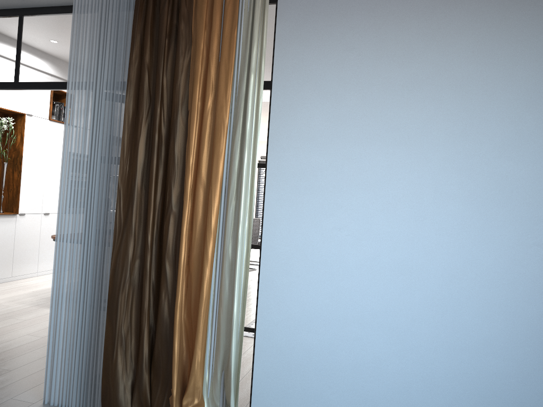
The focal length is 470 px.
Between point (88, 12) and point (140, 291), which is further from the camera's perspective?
point (88, 12)

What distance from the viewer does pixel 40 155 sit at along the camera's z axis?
705 cm

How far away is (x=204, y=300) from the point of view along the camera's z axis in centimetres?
263

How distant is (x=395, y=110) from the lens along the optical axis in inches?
100

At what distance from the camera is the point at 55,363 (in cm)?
301

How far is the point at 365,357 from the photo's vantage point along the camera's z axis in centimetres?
255

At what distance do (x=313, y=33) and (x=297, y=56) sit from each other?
158 mm

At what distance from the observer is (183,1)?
280 centimetres

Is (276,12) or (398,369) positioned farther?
(276,12)

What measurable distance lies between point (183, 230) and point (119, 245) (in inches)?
15.6

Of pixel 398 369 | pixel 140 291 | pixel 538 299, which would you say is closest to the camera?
pixel 538 299

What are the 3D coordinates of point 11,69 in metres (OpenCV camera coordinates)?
(-1.94, -0.91, 3.51)

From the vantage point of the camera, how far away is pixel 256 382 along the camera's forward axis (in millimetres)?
2708

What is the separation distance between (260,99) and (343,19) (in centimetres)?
65

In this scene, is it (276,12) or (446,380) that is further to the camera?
(276,12)

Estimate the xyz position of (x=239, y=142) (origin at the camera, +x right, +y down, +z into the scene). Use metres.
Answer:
(-0.18, -0.28, 2.70)

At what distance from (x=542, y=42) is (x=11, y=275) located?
6.91 meters

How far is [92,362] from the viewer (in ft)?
9.62

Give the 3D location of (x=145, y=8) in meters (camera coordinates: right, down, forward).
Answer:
(-0.77, -1.11, 2.86)

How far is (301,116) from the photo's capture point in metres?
2.69

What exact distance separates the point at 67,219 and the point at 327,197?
5.53 feet

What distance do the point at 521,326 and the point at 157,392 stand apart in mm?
1999

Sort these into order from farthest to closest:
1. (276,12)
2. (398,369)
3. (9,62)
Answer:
1. (9,62)
2. (276,12)
3. (398,369)
